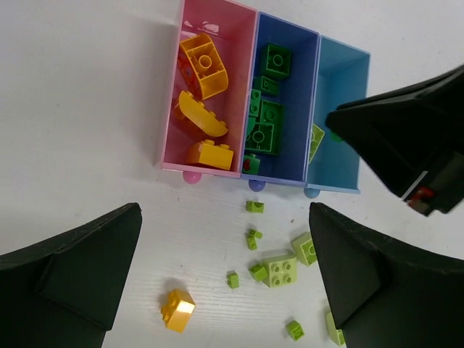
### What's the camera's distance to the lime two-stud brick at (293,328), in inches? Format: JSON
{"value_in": 14.4}

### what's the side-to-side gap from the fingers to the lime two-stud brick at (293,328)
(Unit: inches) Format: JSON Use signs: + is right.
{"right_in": 3.3}

